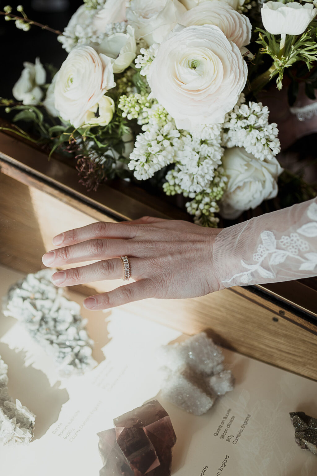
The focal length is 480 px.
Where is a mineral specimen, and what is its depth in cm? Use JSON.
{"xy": [52, 322], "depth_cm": 49.3}
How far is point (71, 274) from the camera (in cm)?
48.5
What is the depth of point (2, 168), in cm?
54.1
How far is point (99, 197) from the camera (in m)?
0.557
